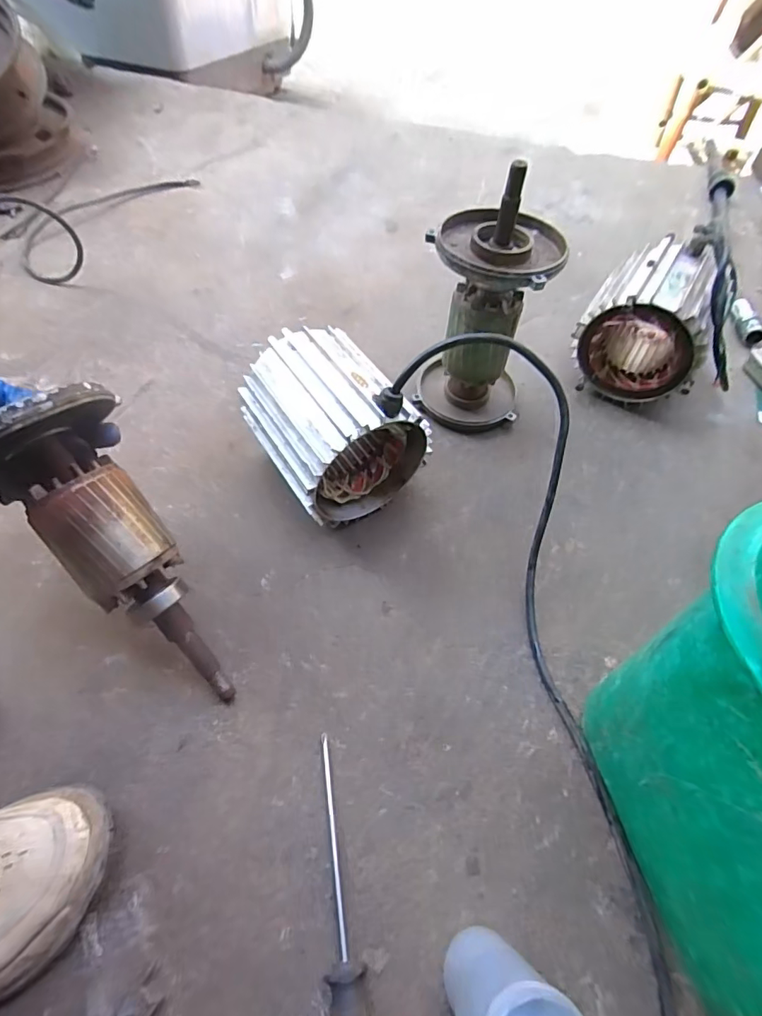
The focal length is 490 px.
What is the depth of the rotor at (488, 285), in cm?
55.9
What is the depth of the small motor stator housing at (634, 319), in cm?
63.7
